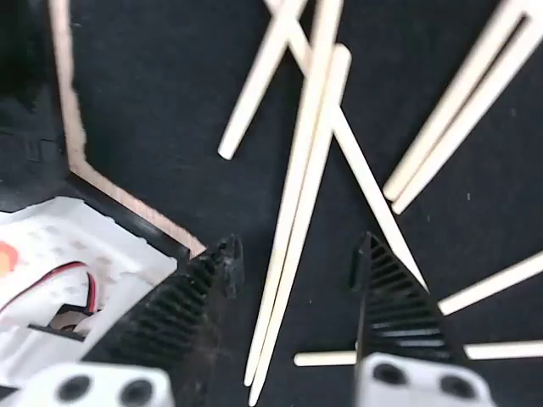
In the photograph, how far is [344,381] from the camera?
0.202m

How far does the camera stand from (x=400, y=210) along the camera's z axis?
0.493 ft

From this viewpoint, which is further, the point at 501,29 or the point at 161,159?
the point at 161,159

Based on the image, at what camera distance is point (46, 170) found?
5.56 inches

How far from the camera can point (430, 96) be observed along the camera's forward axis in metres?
0.130

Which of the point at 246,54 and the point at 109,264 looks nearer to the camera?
the point at 246,54

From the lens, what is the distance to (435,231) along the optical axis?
15.6 cm

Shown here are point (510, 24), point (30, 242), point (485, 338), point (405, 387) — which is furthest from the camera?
point (485, 338)

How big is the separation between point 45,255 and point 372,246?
11.7cm

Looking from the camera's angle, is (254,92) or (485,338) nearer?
(254,92)

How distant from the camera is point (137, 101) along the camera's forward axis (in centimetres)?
13.4

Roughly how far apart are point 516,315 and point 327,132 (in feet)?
0.411

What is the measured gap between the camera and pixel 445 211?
5.94 inches

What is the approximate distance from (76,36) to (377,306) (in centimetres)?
12.3

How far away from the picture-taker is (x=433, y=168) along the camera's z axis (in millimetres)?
141

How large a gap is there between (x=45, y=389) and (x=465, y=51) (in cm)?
14.3

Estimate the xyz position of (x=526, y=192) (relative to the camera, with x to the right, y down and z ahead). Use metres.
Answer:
(0.098, -0.002, 0.146)

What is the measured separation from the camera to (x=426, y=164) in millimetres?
141

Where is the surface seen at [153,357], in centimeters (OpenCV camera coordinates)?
(-2.5, 3.5, 8.6)

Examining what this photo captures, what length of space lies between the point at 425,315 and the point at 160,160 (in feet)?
0.338

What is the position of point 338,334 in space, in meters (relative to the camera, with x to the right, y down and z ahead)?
(0.034, 0.066, 0.186)

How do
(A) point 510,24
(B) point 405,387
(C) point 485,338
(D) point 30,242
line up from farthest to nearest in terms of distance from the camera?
(C) point 485,338 > (D) point 30,242 > (A) point 510,24 > (B) point 405,387
